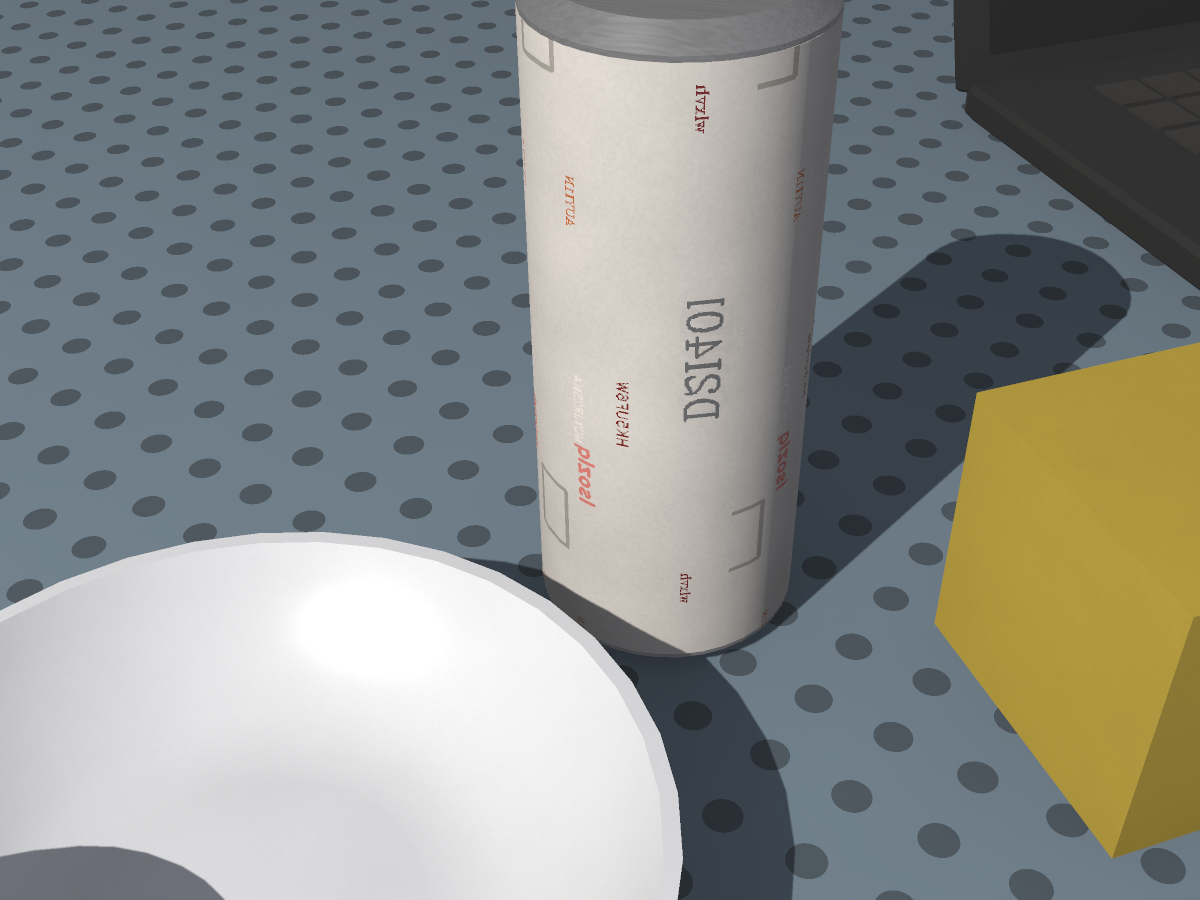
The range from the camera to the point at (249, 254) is 43 centimetres.
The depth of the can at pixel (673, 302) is 24 centimetres.
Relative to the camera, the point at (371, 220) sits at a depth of 44 centimetres.
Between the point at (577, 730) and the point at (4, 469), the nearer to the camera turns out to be the point at (577, 730).
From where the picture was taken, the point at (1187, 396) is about 26 centimetres away.
